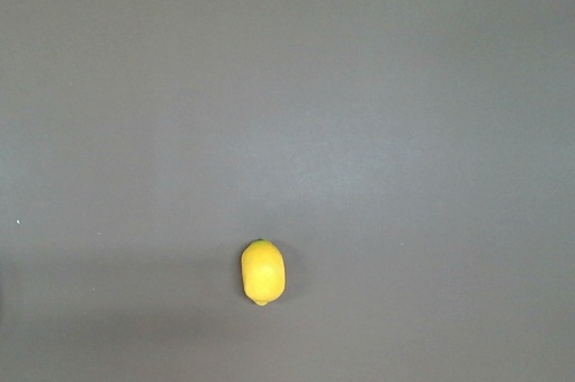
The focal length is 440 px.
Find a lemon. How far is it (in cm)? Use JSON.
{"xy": [262, 270], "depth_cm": 58.2}
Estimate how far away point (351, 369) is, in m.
0.657
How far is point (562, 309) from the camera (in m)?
0.644
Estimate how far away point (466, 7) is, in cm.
58.8
